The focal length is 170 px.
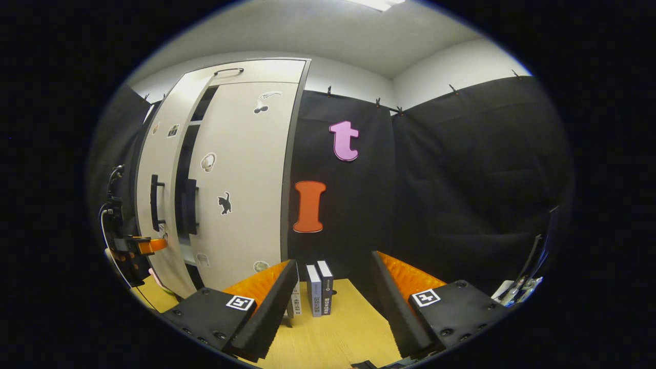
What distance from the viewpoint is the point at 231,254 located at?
33.2 centimetres

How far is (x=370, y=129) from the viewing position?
103.3cm

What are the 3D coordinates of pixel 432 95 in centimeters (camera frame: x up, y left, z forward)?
(99.1, -97.5, 105.0)

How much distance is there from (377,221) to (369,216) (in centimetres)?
7.2

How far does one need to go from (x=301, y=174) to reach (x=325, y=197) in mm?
202

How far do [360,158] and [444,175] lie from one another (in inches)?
20.86

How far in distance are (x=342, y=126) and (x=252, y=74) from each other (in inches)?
27.84

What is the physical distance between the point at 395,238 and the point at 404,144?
0.722m

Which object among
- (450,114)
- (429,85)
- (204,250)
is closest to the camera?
(204,250)

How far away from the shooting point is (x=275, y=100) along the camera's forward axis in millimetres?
378

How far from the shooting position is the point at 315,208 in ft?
2.998

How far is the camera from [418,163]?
2.945 feet

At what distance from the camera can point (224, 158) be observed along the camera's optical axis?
337 millimetres

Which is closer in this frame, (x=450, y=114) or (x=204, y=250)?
(x=204, y=250)

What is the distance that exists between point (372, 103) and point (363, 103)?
0.085m

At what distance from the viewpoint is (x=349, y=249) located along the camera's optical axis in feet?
3.107

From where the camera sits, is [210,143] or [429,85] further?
[429,85]

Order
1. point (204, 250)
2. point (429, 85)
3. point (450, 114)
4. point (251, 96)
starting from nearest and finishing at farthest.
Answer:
point (204, 250)
point (251, 96)
point (450, 114)
point (429, 85)

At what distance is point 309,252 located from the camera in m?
0.898

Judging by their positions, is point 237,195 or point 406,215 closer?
point 237,195

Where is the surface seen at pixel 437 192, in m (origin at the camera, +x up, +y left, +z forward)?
(-0.026, -0.613, 0.770)

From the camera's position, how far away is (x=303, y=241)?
89.2cm

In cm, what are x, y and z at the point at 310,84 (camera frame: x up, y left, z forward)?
(112.4, 17.0, 125.4)
